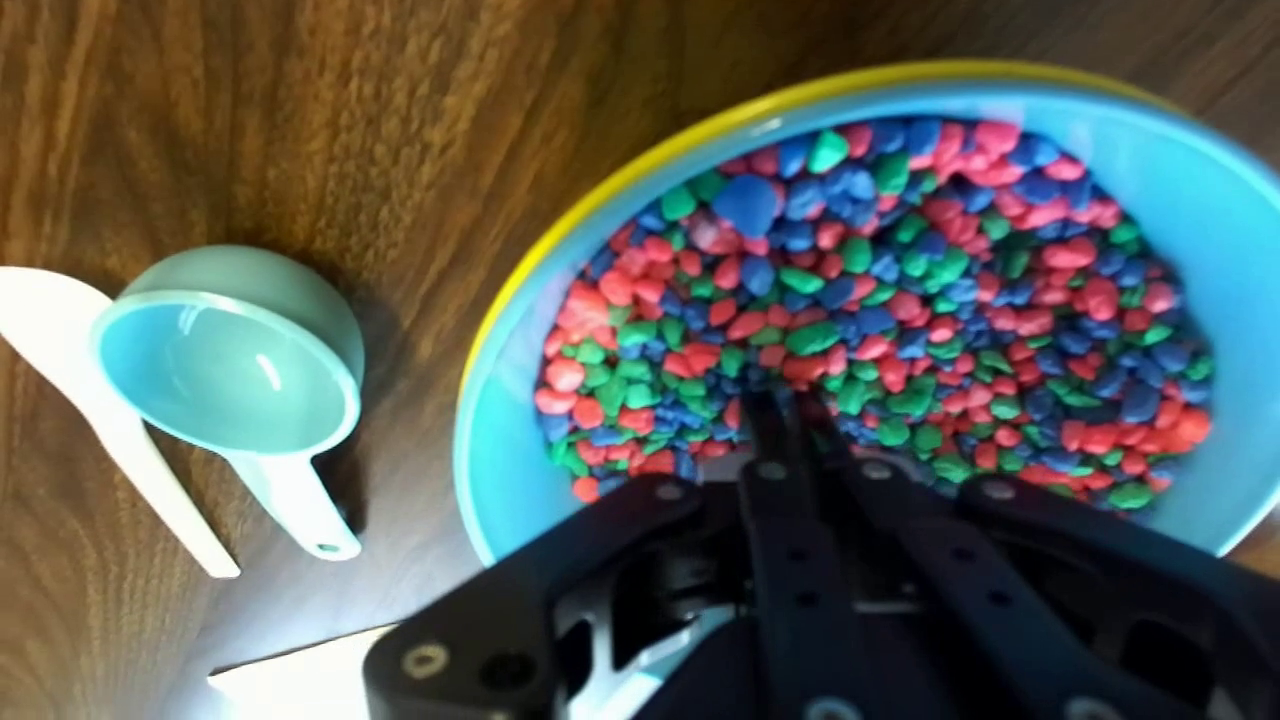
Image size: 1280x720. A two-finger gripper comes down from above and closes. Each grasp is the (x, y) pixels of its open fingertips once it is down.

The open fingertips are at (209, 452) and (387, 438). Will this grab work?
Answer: Yes

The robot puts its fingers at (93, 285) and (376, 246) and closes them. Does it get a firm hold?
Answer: Yes

